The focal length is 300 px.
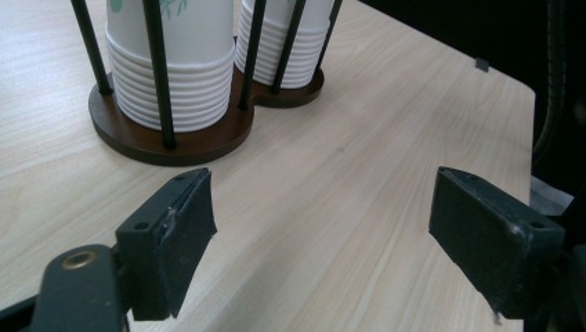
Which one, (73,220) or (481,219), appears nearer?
(481,219)

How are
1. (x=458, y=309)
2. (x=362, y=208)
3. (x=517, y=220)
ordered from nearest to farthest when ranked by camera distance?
(x=517, y=220), (x=458, y=309), (x=362, y=208)

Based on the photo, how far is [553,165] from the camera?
3.862 feet

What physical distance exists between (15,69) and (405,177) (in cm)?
29.3

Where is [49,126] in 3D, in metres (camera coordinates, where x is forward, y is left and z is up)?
(0.181, 0.149, 0.024)

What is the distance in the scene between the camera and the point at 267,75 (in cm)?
24.5

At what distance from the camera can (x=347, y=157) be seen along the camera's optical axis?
236 mm

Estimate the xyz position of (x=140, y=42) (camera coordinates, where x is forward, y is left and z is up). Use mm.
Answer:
(149, 77, 62)

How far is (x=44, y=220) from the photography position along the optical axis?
14.3 centimetres

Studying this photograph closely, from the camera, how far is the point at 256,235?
0.550ft

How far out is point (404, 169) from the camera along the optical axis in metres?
0.24

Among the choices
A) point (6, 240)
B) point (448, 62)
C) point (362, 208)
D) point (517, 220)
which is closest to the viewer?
point (517, 220)

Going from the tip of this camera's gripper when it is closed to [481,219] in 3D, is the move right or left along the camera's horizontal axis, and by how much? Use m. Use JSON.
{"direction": "right", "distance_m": 0.038}

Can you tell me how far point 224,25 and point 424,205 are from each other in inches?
7.12

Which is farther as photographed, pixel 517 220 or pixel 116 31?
pixel 116 31

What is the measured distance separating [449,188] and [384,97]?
0.822 ft

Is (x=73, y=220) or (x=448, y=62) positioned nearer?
(x=73, y=220)

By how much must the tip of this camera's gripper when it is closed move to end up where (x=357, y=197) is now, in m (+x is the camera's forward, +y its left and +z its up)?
(0.095, -0.035, -0.014)

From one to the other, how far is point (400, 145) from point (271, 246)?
159 millimetres

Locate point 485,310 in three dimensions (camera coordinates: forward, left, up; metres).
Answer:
(0.173, -0.112, -0.084)

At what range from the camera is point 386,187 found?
0.733ft

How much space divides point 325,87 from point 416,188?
0.438 feet

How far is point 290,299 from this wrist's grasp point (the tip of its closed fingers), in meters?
0.07

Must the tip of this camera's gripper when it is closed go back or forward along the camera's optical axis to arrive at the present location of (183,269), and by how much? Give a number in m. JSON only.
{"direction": "back", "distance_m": 0.039}

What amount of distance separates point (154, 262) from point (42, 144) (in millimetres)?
160

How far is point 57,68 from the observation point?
218mm

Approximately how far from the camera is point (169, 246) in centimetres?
6.8
